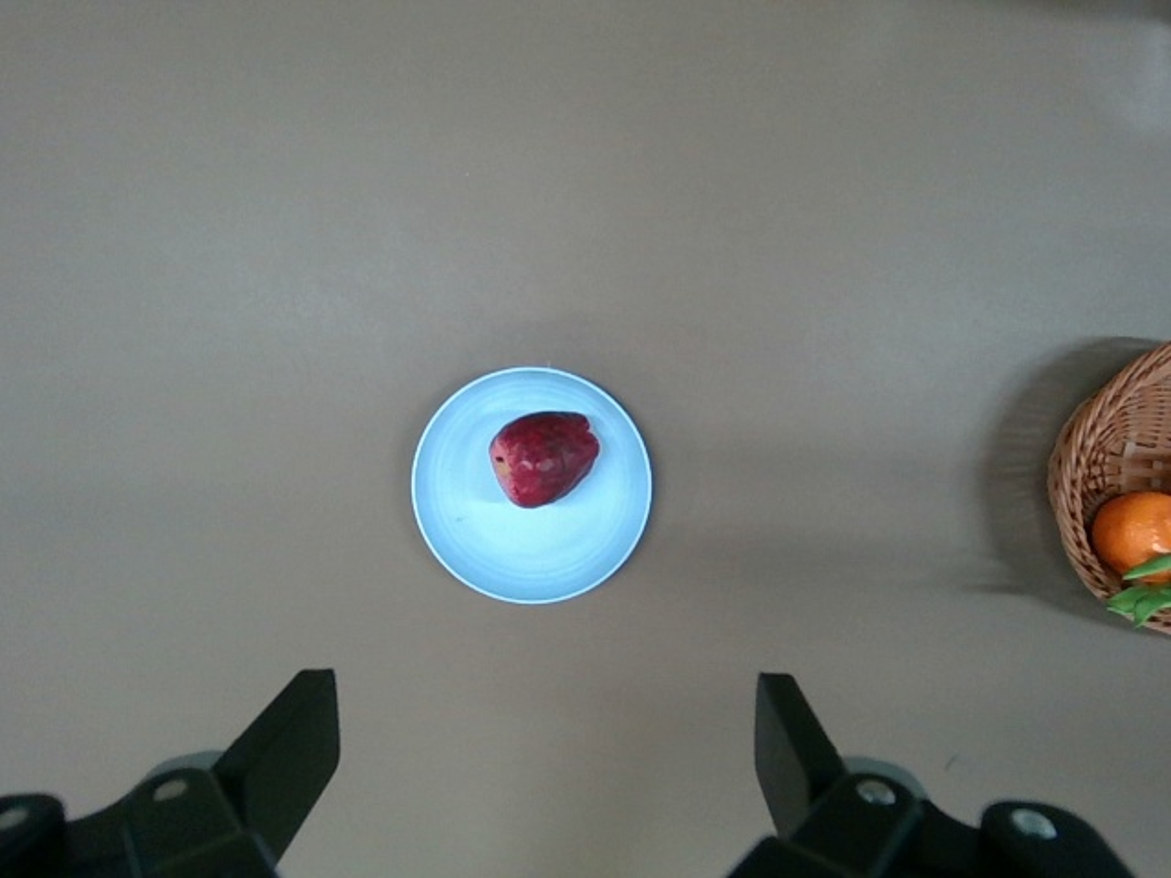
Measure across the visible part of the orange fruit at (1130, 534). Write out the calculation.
Actual size ≈ 5.9 cm
Opposite edges: (1130, 494), (1130, 567)
Apparent size = 567 − 494 = 73 px
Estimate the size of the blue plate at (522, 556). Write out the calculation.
Actual size ≈ 19.8 cm
Opposite edges: (412, 485), (650, 485)
Apparent size = 650 − 412 = 238 px
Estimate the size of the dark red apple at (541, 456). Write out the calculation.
Actual size ≈ 8.2 cm
Opposite edges: (497, 478), (591, 432)
Apparent size = √((591 − 497)² + (478 − 432)²) = 105 px
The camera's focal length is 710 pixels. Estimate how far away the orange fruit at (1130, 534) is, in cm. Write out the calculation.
Distance = focal length × actual size / apparent size = 710 × 5.9 / 73 = 57.4 cm
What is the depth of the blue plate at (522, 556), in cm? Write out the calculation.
Distance = focal length × actual size / apparent size = 710 × 19.8 / 238 = 59.1 cm
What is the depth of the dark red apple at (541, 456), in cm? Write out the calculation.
Distance = focal length × actual size / apparent size = 710 × 8.2 / 105 = 55.4 cm
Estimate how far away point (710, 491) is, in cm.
61.6
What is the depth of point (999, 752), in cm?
64.8
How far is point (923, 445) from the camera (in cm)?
61.5
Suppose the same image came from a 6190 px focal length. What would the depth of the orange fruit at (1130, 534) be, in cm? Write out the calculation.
Distance = focal length × actual size / apparent size = 6190 × 5.9 / 73 = 500.3 cm
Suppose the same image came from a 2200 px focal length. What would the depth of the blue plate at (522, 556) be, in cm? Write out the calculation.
Distance = focal length × actual size / apparent size = 2200 × 19.8 / 238 = 183.0 cm
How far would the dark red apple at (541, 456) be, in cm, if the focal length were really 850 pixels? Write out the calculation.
Distance = focal length × actual size / apparent size = 850 × 8.2 / 105 = 66.4 cm
